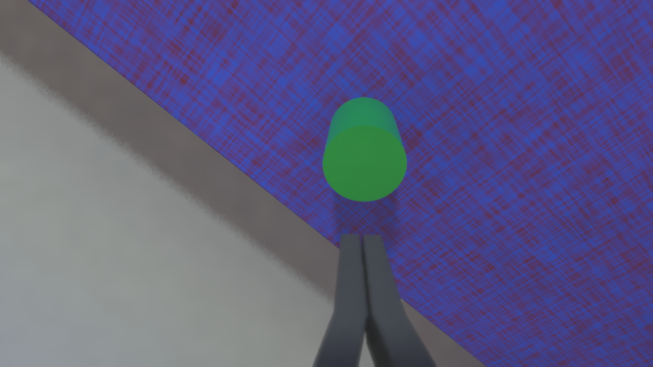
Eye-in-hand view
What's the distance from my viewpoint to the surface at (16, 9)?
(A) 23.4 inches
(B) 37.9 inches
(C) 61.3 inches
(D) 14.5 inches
(D) 14.5 inches
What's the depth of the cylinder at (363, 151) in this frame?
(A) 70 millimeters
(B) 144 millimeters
(B) 144 millimeters
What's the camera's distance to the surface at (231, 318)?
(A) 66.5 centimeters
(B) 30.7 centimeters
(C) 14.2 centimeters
(B) 30.7 centimeters
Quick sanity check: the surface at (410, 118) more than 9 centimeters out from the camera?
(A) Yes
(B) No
(A) Yes
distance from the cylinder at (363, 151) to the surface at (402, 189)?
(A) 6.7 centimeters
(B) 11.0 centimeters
(A) 6.7 centimeters
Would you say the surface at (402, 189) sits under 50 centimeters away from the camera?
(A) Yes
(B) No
(A) Yes
